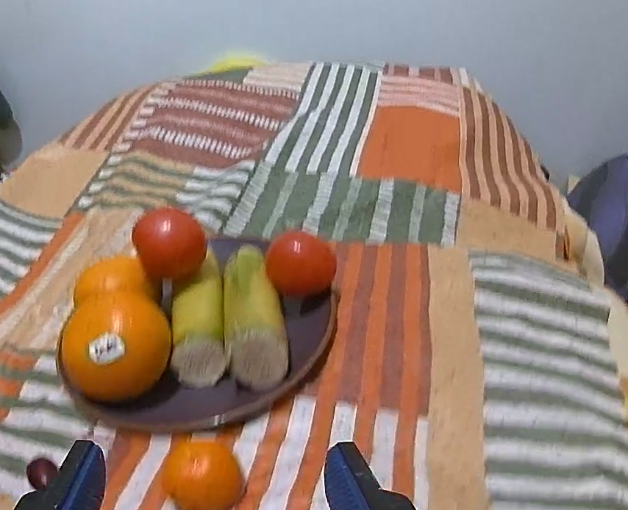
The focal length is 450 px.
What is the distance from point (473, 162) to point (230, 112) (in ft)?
1.009

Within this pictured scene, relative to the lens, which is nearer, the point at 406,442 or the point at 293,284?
the point at 406,442

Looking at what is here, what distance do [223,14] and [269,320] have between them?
1248mm

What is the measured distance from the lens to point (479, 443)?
0.226 meters

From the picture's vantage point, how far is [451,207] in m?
0.457

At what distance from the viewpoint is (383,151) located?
51.3 centimetres

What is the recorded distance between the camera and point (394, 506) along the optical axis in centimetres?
8.3

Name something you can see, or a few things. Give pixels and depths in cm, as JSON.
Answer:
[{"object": "dark round plate", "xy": [310, 339], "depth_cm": 27.0}]

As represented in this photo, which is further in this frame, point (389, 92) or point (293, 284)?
point (389, 92)

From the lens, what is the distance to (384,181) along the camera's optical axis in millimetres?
470

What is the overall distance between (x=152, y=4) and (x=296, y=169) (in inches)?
42.00

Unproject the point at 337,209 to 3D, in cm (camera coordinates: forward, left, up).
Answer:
(44.8, -2.4, 4.5)

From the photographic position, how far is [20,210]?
0.436 meters

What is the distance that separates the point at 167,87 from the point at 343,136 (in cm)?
26.6

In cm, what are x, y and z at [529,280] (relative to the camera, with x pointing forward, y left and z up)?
(33.2, -17.2, -1.2)

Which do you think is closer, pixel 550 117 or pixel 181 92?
pixel 181 92

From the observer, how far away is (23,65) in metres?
1.274

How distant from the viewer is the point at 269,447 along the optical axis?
217mm
